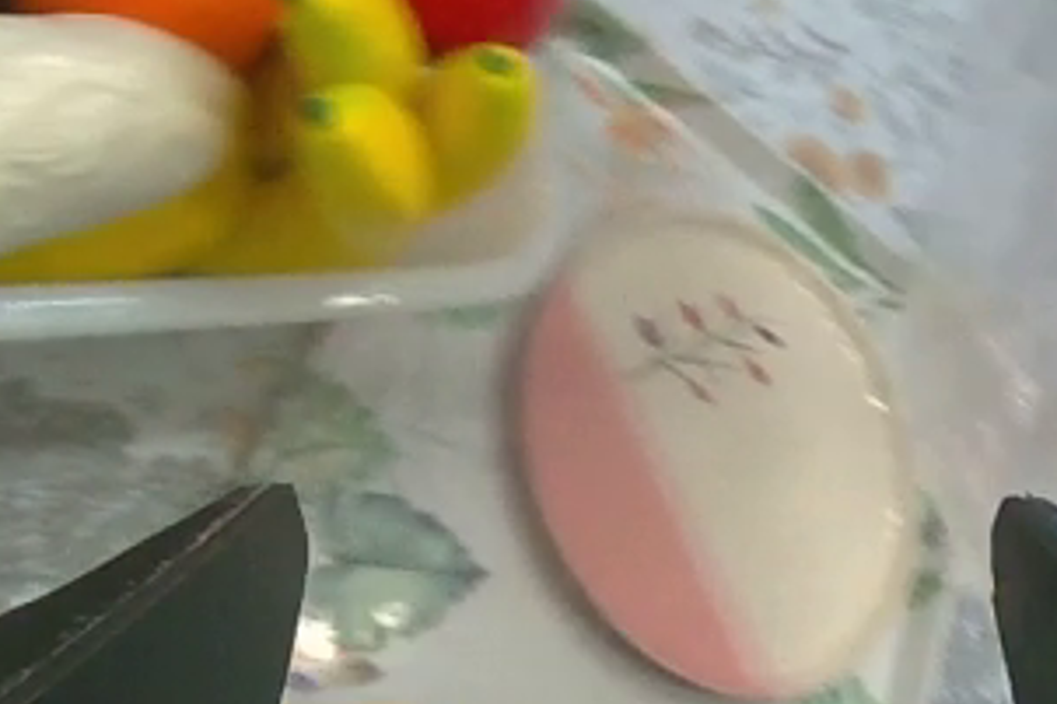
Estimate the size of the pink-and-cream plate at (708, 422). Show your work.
Real size ≈ 20.8 cm
Edge pixels: (639, 214), (789, 695)
Apparent size = √((789 − 639)² + (695 − 214)²) = 504 px
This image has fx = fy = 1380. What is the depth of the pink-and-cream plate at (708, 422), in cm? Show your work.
Distance from the camera = focal length × real size ÷ apparent size = 1380 × 20.8 ÷ 504 = 57.0 cm
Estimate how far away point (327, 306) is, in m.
0.383
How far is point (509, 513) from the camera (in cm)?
50.9
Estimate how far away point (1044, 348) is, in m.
0.757
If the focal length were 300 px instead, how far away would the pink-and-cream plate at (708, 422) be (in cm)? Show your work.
Distance from the camera = focal length × real size ÷ apparent size = 300 × 20.8 ÷ 504 = 12.4 cm
